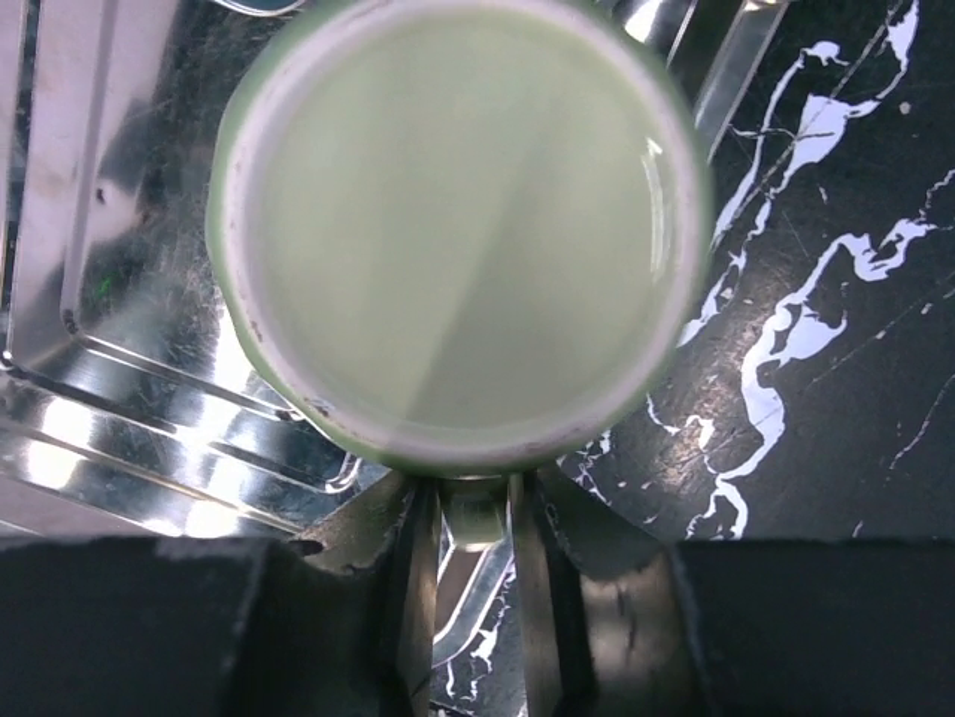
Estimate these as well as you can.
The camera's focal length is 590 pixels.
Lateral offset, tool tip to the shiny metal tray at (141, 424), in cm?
12.1 cm left.
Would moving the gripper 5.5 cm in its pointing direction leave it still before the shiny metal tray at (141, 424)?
No.
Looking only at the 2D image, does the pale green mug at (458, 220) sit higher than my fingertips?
Yes.
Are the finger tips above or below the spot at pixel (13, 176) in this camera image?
Below.
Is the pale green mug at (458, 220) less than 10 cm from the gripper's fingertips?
Yes.
